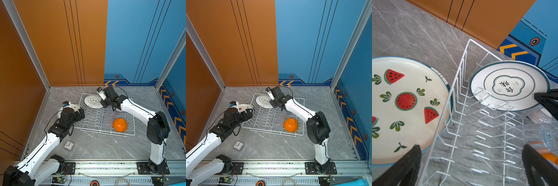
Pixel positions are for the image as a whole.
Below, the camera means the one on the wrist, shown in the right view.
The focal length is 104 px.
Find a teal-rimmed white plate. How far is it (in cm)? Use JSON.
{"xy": [509, 85], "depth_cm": 25.4}
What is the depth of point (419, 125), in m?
0.211
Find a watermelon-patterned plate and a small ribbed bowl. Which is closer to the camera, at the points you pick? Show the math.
Watermelon-patterned plate: at (384, 109), depth ≈ 19.4 cm
Small ribbed bowl: at (540, 115), depth ≈ 35.2 cm
Comparison: 19.4 < 35.2
Closer to the camera: watermelon-patterned plate
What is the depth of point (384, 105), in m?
0.197
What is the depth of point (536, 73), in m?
0.209
